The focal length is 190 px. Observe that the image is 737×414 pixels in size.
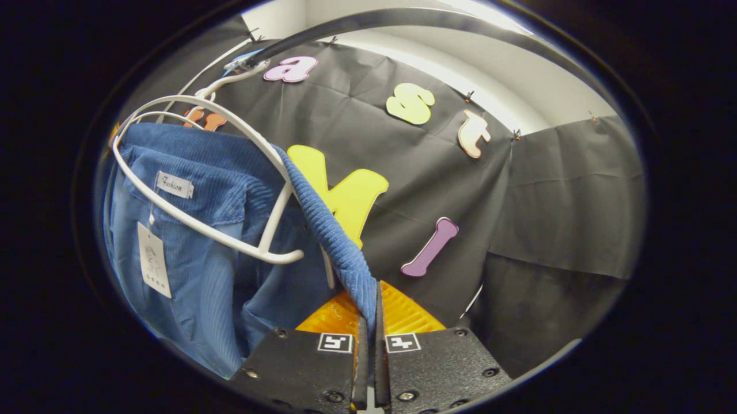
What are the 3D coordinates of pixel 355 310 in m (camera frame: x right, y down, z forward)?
(-0.008, 0.063, 0.090)

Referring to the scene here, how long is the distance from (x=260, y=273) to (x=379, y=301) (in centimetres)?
14.0

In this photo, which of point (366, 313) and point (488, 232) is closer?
point (366, 313)

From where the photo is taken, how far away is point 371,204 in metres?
0.58

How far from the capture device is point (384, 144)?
1.921 ft

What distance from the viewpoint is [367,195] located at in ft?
1.89

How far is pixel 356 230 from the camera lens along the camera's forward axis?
0.57m

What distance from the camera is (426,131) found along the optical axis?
630 mm

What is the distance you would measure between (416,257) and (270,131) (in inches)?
28.02

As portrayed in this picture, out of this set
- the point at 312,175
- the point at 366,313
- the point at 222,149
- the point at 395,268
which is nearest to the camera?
the point at 366,313

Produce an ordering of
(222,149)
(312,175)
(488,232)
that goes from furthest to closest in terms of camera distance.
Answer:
(488,232)
(312,175)
(222,149)

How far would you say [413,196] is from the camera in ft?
2.04

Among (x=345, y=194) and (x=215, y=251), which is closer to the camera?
(x=215, y=251)

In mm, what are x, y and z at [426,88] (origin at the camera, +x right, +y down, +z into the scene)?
(256, -633, 635)

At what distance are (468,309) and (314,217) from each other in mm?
980

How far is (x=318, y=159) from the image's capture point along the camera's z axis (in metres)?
0.54

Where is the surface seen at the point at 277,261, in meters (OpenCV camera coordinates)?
(-0.076, 0.047, 0.132)

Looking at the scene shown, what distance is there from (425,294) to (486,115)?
1054 millimetres

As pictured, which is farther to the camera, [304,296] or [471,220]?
[471,220]

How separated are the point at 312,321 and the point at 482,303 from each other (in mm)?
900

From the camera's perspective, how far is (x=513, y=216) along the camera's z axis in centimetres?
64.4

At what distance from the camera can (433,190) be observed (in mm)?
642

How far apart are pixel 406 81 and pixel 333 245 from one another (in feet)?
2.81
